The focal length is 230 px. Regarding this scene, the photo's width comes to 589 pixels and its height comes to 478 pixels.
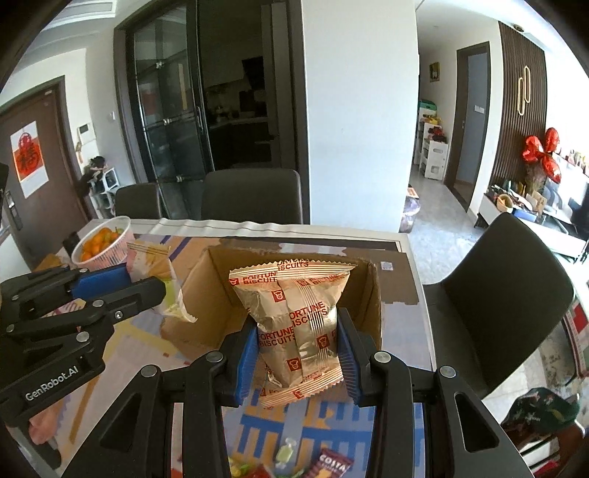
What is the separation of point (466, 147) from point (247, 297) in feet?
11.68

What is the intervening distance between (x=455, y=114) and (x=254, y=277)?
138.57 inches

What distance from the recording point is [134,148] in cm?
142.1

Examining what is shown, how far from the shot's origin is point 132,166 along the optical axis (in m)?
1.50

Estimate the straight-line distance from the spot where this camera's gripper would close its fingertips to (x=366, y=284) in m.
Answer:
0.18

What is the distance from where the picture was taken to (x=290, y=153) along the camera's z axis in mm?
1400

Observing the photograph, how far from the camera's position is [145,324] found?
1.234ft

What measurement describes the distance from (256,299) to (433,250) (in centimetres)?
191.2

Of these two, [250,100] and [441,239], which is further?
[250,100]

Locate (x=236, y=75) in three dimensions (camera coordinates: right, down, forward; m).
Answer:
(-0.946, -2.734, 2.591)

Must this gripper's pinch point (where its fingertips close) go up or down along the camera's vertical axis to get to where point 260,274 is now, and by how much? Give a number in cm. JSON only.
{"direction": "up", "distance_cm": 2.6}

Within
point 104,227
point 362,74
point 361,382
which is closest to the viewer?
point 361,382

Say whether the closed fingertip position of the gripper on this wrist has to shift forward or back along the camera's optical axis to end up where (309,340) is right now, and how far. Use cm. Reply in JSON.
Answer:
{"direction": "back", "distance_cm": 2.7}

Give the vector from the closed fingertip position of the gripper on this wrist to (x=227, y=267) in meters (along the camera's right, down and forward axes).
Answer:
(-0.106, -0.015, 0.199)

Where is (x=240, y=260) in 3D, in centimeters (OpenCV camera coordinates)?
(-8.1, 1.1, 31.3)

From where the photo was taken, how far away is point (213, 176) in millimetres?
741

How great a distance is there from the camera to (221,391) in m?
0.06

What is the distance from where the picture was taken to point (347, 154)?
1.17 metres

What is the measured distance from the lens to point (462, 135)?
87.59 inches

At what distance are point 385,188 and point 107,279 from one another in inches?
53.80

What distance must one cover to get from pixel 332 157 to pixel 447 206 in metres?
1.92

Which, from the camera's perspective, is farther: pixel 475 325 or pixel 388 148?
pixel 388 148

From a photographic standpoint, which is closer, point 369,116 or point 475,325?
point 475,325

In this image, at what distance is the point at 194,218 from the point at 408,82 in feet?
6.38

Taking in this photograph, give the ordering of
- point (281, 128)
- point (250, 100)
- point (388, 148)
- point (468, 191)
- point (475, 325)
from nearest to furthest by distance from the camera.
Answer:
point (475, 325), point (388, 148), point (281, 128), point (468, 191), point (250, 100)

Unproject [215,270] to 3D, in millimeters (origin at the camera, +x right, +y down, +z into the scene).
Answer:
(-127, 27, 336)

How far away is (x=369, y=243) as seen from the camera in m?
0.55
